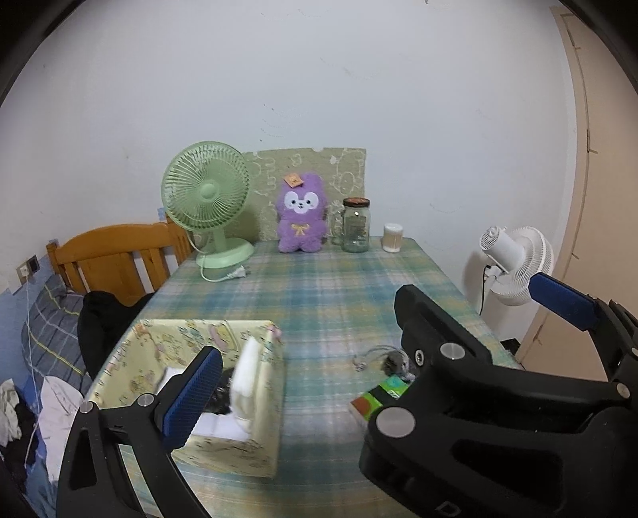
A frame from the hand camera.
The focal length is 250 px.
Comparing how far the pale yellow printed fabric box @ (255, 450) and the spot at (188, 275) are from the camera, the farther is the spot at (188, 275).
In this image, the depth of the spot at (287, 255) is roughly 66.2 cm.
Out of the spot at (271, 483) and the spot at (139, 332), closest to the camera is the spot at (271, 483).
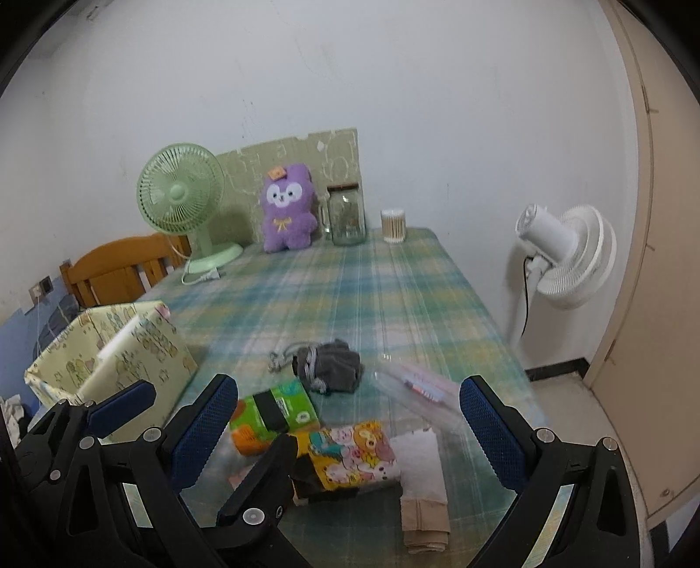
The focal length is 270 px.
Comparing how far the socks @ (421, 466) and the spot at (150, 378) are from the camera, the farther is the spot at (150, 378).
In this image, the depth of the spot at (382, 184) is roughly 64.7 cm.
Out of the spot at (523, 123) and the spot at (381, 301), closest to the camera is the spot at (381, 301).
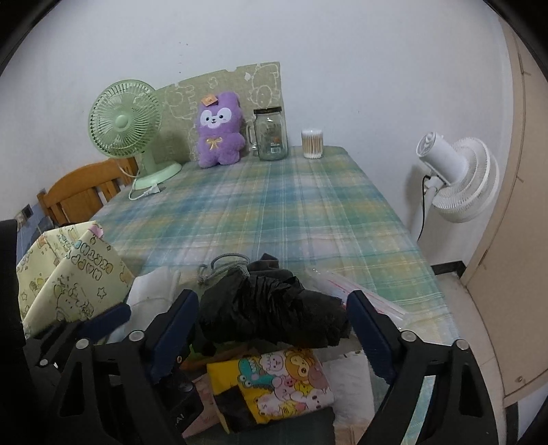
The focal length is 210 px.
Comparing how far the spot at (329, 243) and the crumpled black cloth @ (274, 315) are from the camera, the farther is the spot at (329, 243).
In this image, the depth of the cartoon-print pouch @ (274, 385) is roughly 10.9 cm.
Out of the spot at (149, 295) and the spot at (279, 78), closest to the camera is the spot at (149, 295).
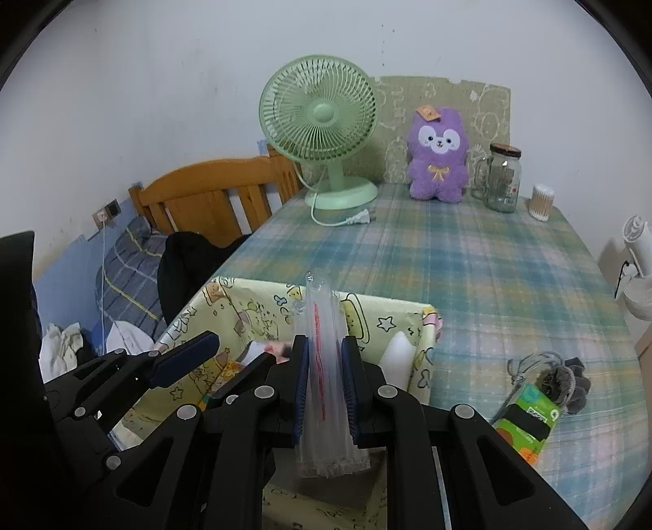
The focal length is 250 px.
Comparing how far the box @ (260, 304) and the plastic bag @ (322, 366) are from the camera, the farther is the box.
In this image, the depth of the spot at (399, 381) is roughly 12.9 cm.
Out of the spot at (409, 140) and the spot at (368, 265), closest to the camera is the spot at (368, 265).
